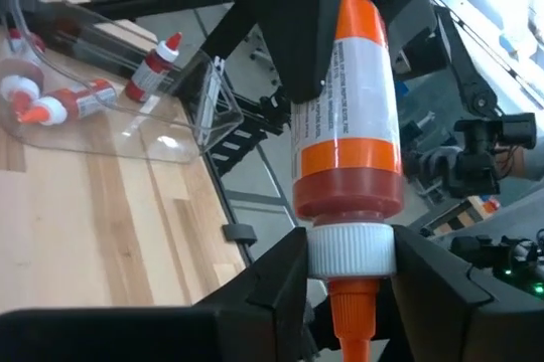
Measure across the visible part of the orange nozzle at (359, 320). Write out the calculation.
Real size ≈ 1.2 cm
Opposite edges: (332, 320), (375, 320)
Size in the image = 375 - 332 = 43 px
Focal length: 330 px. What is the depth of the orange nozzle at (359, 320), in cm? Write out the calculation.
Depth = focal length · real size / size in the image = 330 · 1.2 / 43 = 9.2 cm
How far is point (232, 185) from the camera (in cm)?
209.5
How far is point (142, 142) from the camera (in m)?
0.407
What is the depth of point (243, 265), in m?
0.456
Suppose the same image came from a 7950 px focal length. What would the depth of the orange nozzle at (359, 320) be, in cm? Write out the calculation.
Depth = focal length · real size / size in the image = 7950 · 1.2 / 43 = 221.9 cm
